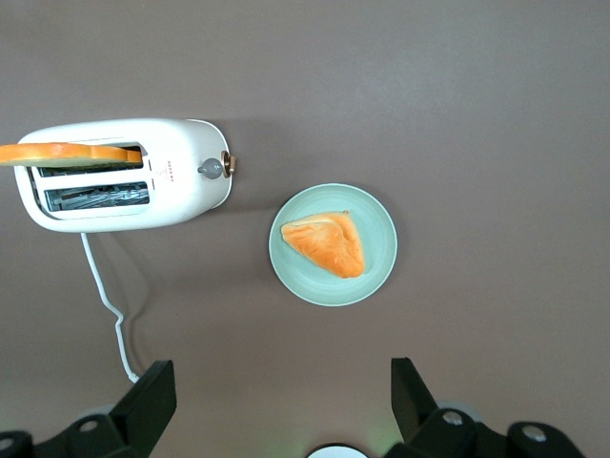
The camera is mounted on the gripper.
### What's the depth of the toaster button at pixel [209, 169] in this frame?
0.425 metres.

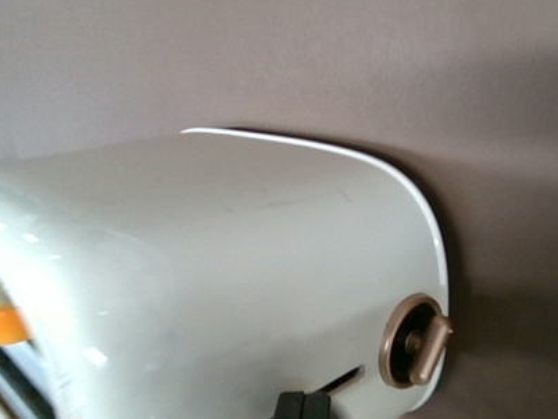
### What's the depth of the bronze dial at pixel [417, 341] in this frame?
0.205 metres.

